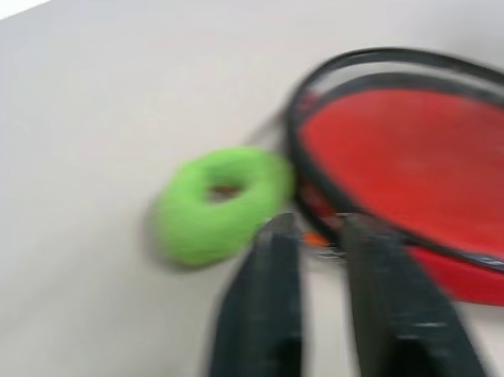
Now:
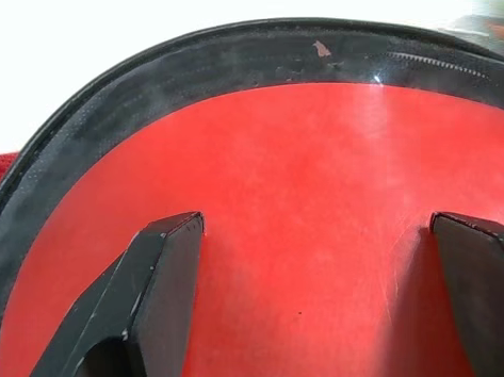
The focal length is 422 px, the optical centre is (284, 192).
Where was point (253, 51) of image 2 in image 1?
[432, 65]
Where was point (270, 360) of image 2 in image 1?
[417, 177]
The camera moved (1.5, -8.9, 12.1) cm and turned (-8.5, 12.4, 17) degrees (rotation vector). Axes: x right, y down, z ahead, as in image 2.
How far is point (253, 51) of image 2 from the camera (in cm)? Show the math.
Same point in image 1: (432, 65)
Lens distortion: small
Corrected for the turn = (432, 65) rotated by (8.5, -12.4, -17) degrees = (289, -25)
Disparity in y = -25 - 51 = -76 px
Pixels from centre = -25 - 192 = -217 px
Depth = (focal length * move down - pixels from centre * move ahead) / disparity = (422 * (-8.9) - (-217) * 12.1) / (-76) = (-3755.8 - (-2625.7)) / (-76) = -1130.1 / (-76) = 14.9 cm
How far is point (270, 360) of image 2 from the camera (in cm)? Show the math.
Same point in image 1: (417, 177)
Lens distortion: small
Corrected for the turn = (417, 177) rotated by (8.5, -12.4, -17) degrees = (306, 92)
Disparity in y = 92 - 360 = -268 px
Pixels from centre = 92 - 192 = -100 px
Depth = (focal length * move down - pixels from centre * move ahead) / disparity = (422 * (-8.9) - (-100) * 12.1) / (-268) = (-3755.8 - (-1210)) / (-268) = -2545.8 / (-268) = 9.5 cm
